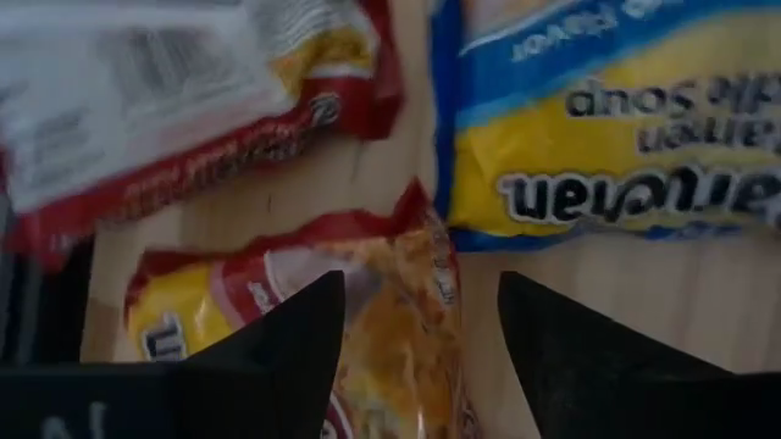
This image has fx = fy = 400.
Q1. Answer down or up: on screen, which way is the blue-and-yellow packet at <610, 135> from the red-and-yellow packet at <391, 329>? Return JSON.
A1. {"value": "up"}

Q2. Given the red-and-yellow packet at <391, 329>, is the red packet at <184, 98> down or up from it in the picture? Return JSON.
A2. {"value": "up"}

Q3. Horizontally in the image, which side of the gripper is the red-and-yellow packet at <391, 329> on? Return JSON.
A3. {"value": "left"}

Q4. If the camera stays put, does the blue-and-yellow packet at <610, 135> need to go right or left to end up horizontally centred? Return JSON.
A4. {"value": "left"}

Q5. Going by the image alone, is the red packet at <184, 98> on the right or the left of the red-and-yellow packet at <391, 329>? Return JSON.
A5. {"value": "left"}

